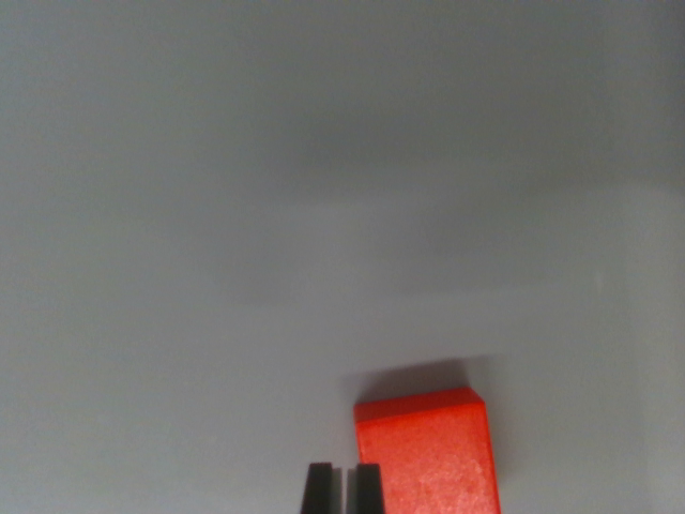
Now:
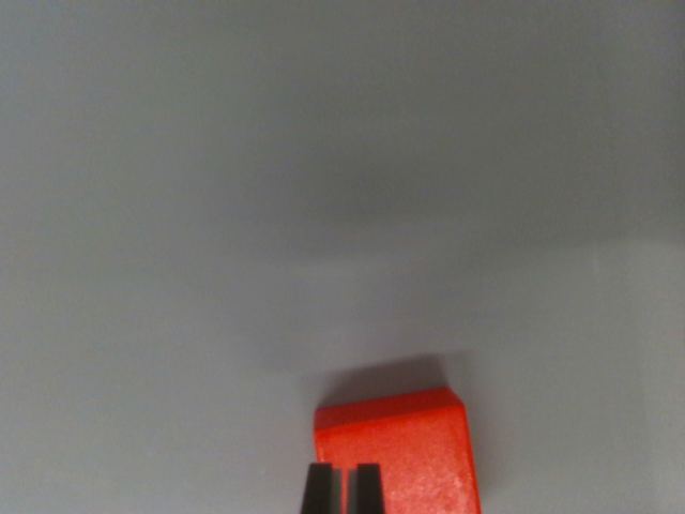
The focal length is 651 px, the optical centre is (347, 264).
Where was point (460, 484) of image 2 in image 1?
[481, 470]
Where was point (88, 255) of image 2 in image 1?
[162, 271]
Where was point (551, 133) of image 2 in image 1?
[561, 166]
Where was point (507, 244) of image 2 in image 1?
[522, 263]
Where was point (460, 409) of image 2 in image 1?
[481, 405]
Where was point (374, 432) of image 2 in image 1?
[406, 424]
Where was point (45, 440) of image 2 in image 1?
[123, 429]
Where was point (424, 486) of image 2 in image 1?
[449, 471]
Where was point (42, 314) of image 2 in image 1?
[122, 321]
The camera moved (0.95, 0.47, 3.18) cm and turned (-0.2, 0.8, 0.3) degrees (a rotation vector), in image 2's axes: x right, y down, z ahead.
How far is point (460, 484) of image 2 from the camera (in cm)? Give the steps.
Same point in image 1: (481, 470)
Lens distortion: small
Corrected for the turn = (481, 470) rotated by (0.2, -0.8, -0.3) degrees = (472, 466)
Shift in y = 466 - 484 = -18 px
Pixels from centre = 466 - 264 = 202 px
Depth = (focal length * move down - pixels from centre * move ahead) / shift = (651 * 0.47 - 202 * 3.18) / (-18) = (305.97 - 642.36) / (-18) = -336.39 / (-18) = 18.7 cm
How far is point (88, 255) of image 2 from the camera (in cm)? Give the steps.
Same point in image 1: (162, 271)
Lens distortion: small
Corrected for the turn = (162, 271) rotated by (0.2, -0.8, -0.3) degrees = (152, 270)
Shift in x = 152 - 88 = 64 px
Pixels from centre = 152 - 347 = -195 px
Depth = (focal length * move right - pixels from centre * move ahead) / shift = (651 * 0.95 - (-195) * 3.18) / 64 = (618.45 - (-620.1)) / 64 = 1238.55 / 64 = 19.4 cm
